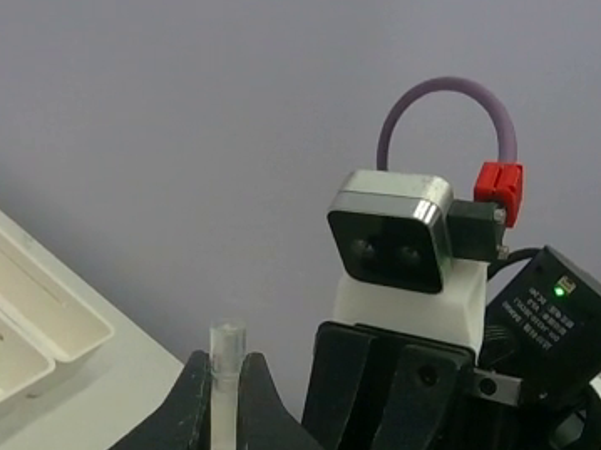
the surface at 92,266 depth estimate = 83.6 centimeters
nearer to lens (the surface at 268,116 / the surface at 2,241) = the surface at 2,241
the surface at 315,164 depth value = 74.9 centimeters
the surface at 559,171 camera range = 68.6 centimeters
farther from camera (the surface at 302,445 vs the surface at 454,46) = the surface at 454,46
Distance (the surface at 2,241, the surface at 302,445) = 64.3 centimeters
